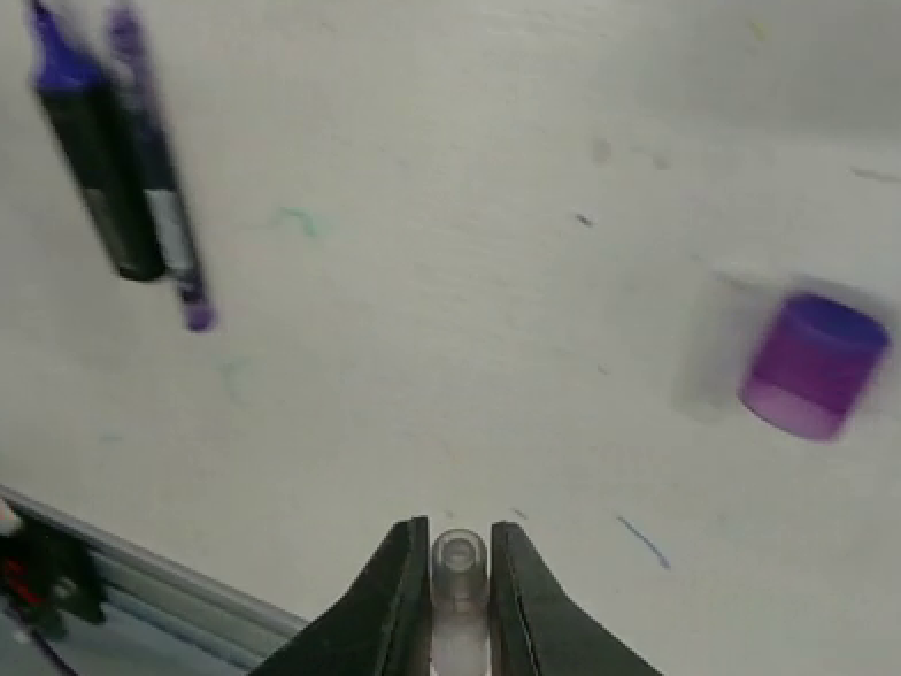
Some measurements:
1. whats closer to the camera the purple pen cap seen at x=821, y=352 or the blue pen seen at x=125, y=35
the purple pen cap
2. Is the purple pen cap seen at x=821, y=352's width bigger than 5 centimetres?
no
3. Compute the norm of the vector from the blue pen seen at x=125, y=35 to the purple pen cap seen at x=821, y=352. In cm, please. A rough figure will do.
21 centimetres
